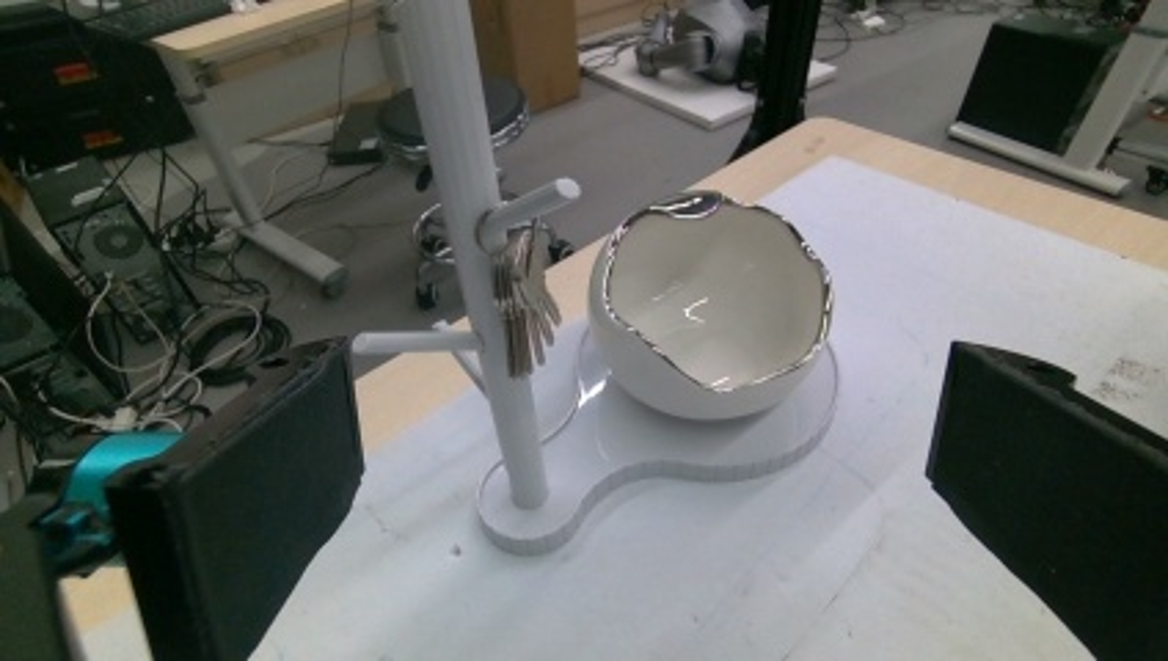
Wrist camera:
1. Would you mind estimating how wide the bowl is, in millimeters? Number only.
129
2. What depth would a depth sensor at the camera report for the bowl, in millimeters? Number only.
387
